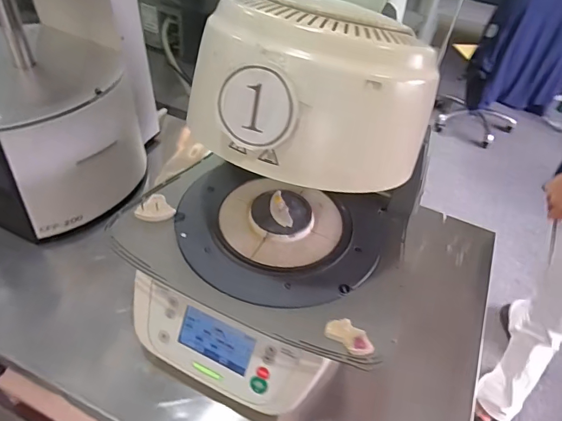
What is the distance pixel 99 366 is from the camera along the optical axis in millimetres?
673

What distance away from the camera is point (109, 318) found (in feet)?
2.23

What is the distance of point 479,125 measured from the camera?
98.45 inches

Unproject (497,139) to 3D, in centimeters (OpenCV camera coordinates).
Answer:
(123.8, -40.4, 247.0)

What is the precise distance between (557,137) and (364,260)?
2.08m

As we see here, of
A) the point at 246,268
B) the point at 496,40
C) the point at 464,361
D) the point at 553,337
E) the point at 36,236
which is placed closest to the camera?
the point at 246,268

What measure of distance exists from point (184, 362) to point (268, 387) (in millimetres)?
113

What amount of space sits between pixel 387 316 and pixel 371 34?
12.25 inches

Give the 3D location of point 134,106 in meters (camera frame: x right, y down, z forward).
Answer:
(-0.272, -0.193, 0.803)

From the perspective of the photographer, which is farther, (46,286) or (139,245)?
(46,286)

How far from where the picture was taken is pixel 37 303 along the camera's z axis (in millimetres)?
663

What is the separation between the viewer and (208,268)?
526mm

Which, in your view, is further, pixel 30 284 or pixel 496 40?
pixel 496 40

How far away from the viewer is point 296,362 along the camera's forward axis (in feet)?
1.62

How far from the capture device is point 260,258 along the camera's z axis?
21.22 inches

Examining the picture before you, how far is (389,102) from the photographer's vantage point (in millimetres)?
445

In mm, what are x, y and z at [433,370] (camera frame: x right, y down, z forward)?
(217, 229, 615)

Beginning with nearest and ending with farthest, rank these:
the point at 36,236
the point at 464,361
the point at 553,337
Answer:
the point at 464,361 → the point at 36,236 → the point at 553,337

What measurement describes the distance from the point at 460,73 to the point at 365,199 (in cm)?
222.5

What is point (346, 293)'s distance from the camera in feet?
1.68

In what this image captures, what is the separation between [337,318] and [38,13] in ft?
2.42

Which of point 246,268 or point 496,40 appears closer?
point 246,268

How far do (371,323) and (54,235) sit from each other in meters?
0.54
